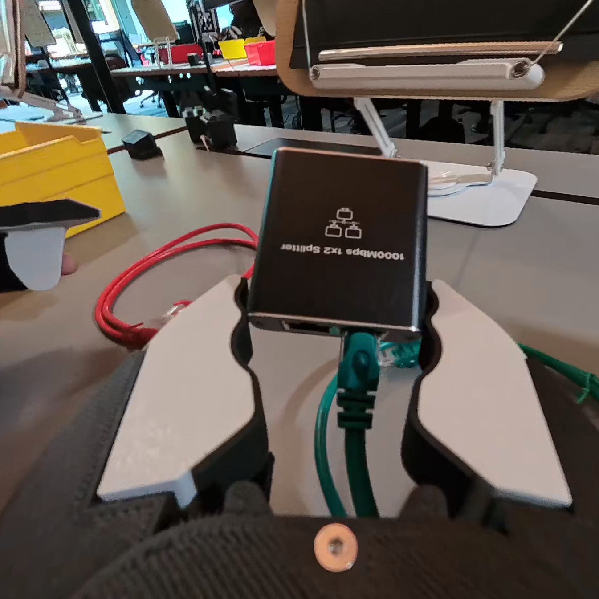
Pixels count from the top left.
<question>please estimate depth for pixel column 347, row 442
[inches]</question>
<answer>4.0 inches</answer>
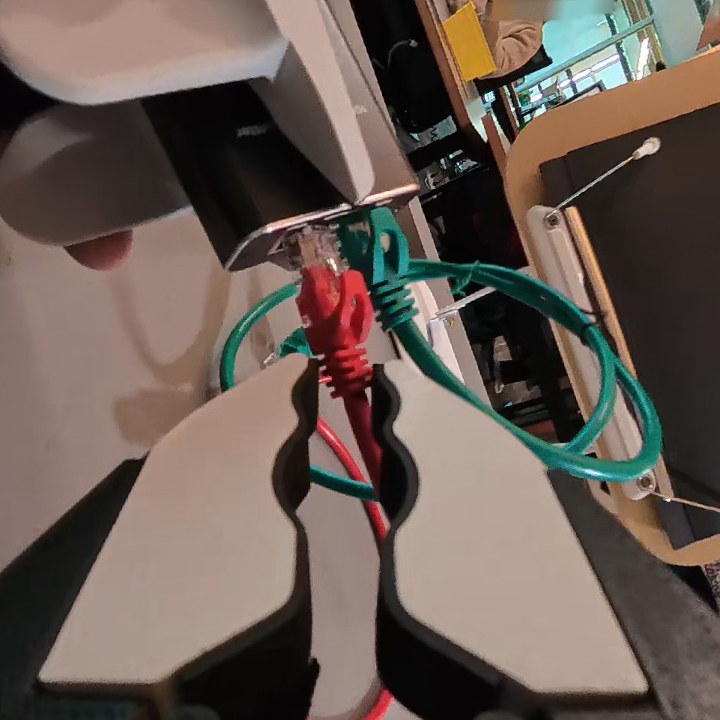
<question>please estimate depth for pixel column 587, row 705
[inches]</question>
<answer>2.4 inches</answer>
